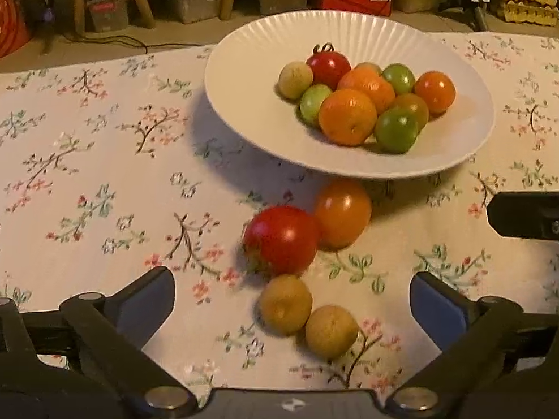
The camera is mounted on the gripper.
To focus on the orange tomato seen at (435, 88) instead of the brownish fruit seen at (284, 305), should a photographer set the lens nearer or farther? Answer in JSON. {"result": "farther"}
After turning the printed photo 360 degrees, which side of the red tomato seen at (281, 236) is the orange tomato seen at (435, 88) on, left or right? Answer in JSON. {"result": "right"}
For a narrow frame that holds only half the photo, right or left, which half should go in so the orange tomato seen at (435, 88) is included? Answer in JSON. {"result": "right"}
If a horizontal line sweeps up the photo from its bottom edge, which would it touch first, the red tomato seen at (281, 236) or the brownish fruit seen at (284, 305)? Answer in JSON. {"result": "the brownish fruit"}
